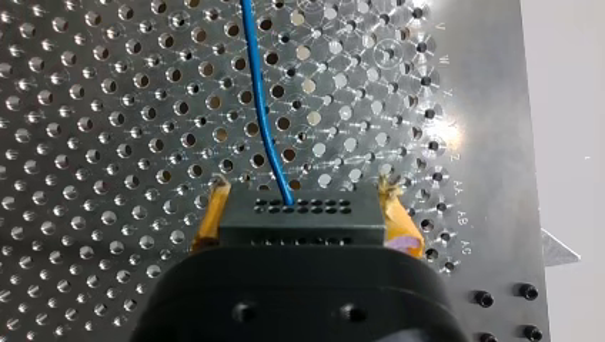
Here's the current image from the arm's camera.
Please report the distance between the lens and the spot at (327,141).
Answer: 26.9 cm.
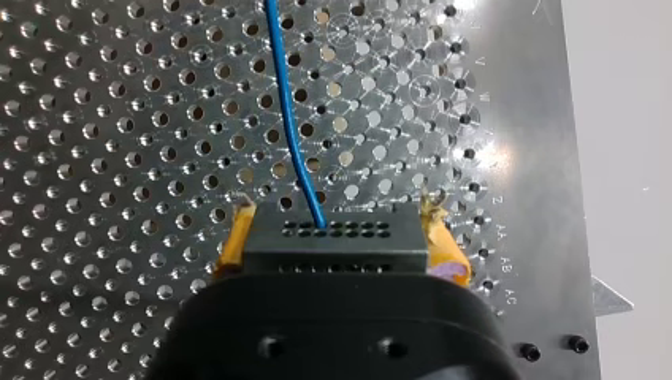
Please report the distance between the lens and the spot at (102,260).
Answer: 28.1 cm.
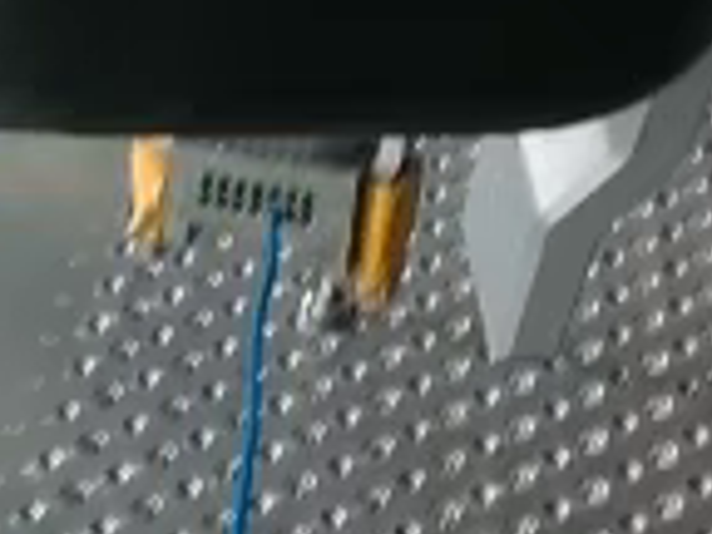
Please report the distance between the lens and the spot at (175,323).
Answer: 47.2 cm.
